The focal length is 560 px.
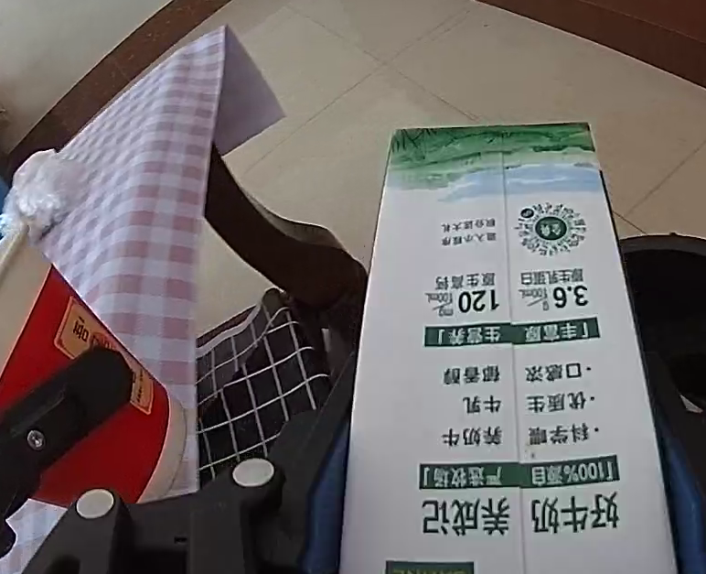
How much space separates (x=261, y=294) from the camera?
1.05 meters

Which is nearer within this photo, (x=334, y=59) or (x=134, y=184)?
(x=134, y=184)

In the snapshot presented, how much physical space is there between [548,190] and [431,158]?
0.03m

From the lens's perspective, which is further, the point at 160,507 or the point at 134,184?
the point at 134,184

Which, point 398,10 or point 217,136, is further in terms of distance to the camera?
point 398,10

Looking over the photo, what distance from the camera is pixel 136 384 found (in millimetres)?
165

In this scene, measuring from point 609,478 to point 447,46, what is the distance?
1244mm

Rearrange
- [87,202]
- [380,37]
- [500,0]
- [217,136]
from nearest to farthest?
[87,202]
[217,136]
[500,0]
[380,37]

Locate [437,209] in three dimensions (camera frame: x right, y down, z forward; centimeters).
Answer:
(1.9, -1.7, 12.5)

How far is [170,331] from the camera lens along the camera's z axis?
0.29 meters

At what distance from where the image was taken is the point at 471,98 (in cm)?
101.2

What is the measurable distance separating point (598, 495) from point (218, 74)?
51.5cm

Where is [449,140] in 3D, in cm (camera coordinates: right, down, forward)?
(2.4, -3.7, 13.8)

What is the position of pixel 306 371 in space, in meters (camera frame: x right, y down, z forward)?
(-0.057, 0.099, 0.664)

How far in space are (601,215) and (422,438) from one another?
0.06 meters

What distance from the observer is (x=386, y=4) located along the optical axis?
1.49 metres

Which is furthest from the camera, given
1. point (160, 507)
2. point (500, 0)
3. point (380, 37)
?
point (380, 37)

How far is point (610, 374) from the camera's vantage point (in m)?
0.09

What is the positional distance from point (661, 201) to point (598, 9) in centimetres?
40.4

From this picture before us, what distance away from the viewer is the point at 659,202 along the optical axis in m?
0.66

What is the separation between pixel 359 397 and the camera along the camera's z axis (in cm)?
10.0

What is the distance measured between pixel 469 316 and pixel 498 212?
0.092 feet

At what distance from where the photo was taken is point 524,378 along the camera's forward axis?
9.4cm
